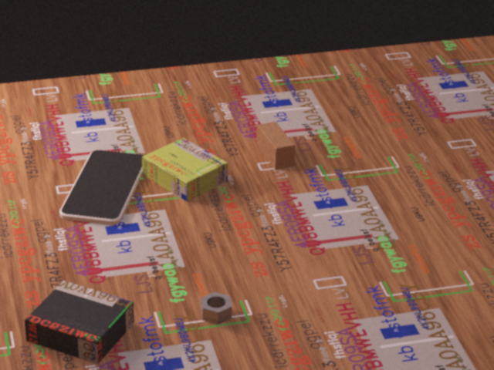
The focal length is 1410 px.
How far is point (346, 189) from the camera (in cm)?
175.9
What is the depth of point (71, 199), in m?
1.71
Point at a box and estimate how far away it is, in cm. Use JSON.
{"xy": [275, 145], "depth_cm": 178.4}
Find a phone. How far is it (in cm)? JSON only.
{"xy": [103, 187], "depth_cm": 173.8}
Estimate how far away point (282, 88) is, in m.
1.98
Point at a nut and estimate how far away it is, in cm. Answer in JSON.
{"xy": [216, 307], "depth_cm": 152.1}
